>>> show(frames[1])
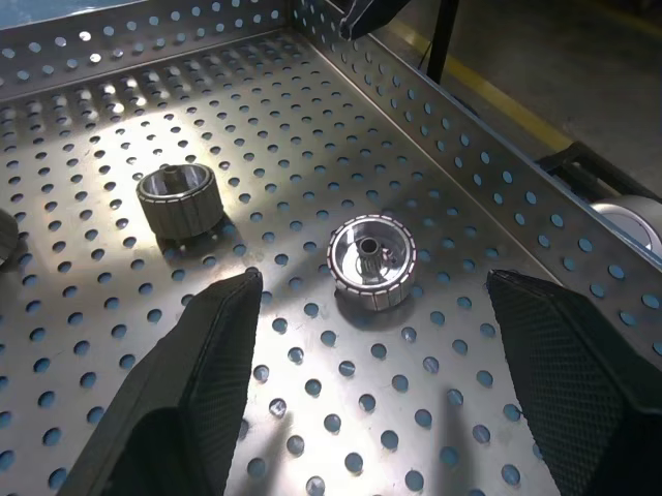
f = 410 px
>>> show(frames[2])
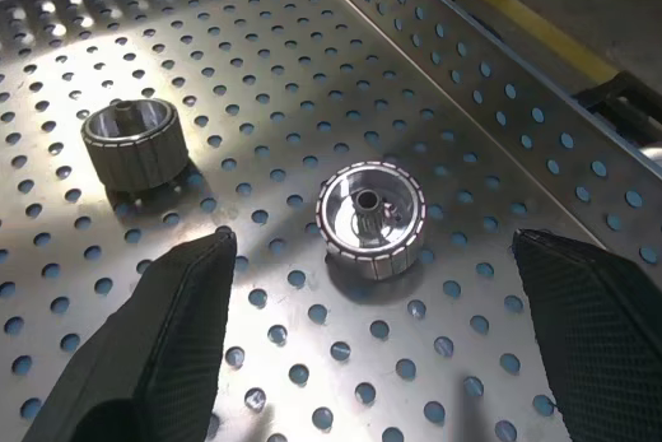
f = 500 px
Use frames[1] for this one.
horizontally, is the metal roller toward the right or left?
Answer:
Left.
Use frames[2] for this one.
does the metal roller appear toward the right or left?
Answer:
Left.
